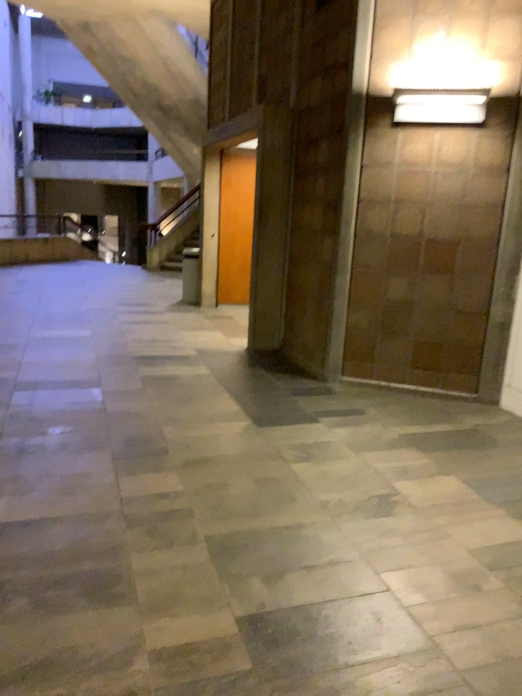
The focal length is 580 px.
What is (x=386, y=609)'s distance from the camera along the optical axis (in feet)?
6.72

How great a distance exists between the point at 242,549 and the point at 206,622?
0.46 m

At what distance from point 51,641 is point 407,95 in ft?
13.0

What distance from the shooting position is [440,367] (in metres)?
4.49

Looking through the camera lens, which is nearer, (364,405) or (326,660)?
(326,660)

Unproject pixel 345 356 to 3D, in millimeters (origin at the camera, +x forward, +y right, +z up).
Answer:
(4676, 690, -128)

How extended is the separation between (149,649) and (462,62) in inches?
159

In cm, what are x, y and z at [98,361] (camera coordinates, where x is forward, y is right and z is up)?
(496, -139, -18)

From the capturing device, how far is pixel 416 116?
414cm

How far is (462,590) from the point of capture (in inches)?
85.7

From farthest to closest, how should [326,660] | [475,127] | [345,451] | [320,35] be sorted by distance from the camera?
[320,35], [475,127], [345,451], [326,660]

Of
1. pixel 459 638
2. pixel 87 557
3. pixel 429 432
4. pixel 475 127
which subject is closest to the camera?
pixel 459 638

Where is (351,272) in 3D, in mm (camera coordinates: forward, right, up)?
(4523, 710, 535)

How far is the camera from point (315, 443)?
11.5 ft

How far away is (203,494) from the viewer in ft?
9.18

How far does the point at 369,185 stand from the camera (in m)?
4.37

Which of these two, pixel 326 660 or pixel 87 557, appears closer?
pixel 326 660

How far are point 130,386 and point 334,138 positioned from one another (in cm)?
251

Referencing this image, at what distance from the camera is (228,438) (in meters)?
3.51

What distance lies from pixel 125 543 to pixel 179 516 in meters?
0.30

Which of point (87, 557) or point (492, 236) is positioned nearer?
point (87, 557)

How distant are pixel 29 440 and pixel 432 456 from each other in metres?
2.34

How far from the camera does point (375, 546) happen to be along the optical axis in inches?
96.0
